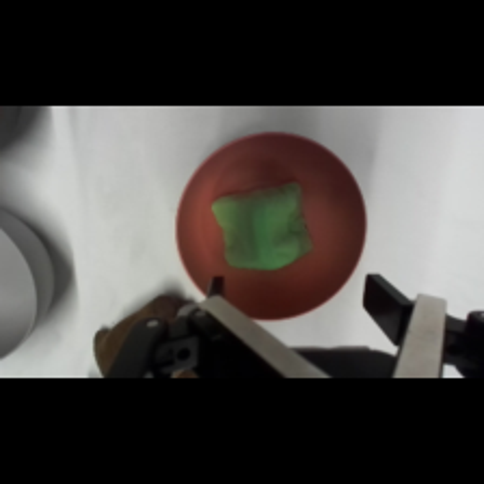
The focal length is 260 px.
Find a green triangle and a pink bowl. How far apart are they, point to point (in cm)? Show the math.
Green triangle: pixel (260, 227), depth ≈ 24.7 cm
Pink bowl: pixel (329, 178), depth ≈ 24.2 cm
Offset across the image ≈ 7.9 cm
Depth offset = 24.7 - 24.2 = 0.5 cm
Distance = sqrt(offset across the image^2 + depth offset^2) = sqrt(7.9^2 + 0.5^2) = 7.9 cm
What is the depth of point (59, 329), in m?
0.317
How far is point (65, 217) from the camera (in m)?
0.286
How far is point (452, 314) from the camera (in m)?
0.322
